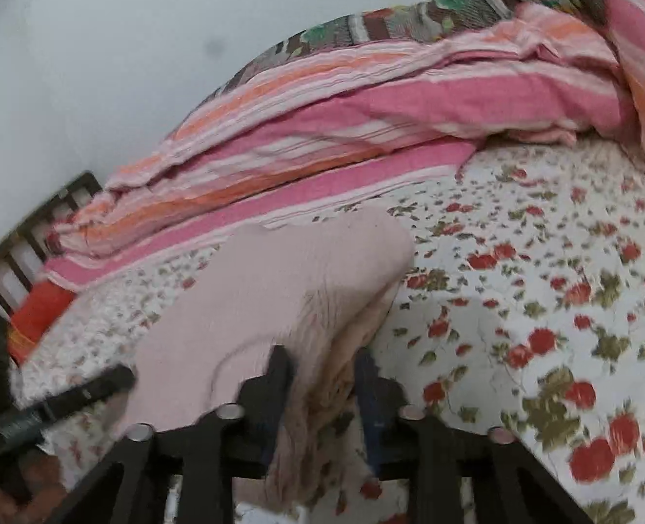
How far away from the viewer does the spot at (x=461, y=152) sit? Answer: I'd estimate 374 millimeters.
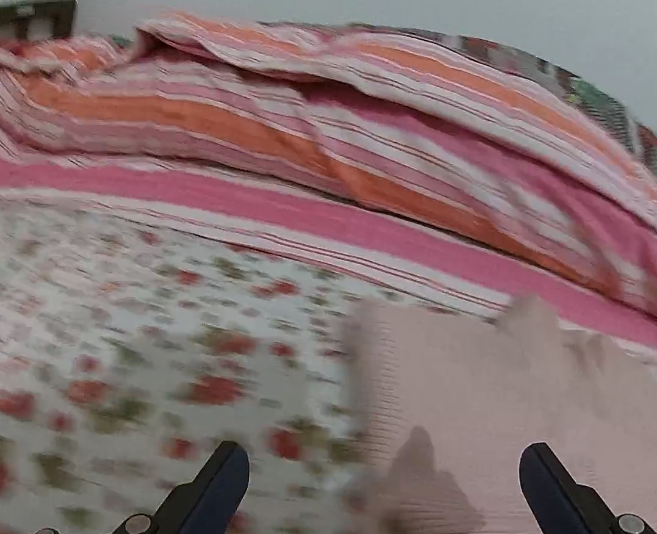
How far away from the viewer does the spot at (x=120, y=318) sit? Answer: I'd estimate 211 millimeters.
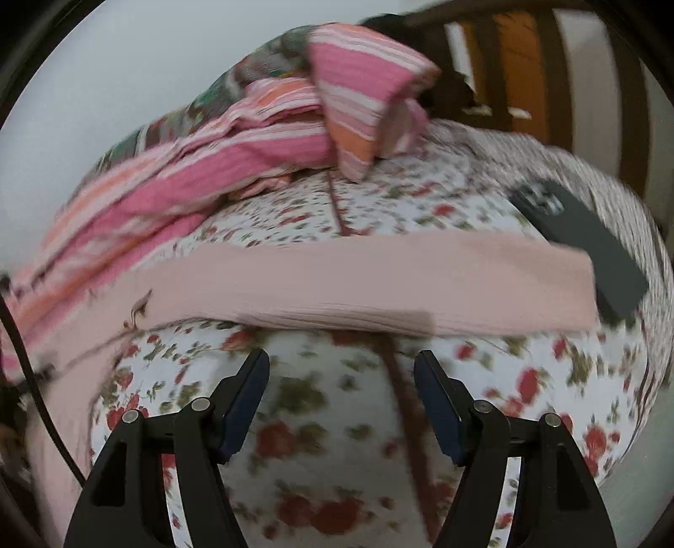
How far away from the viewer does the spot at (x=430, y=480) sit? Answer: I'd estimate 88 millimeters.
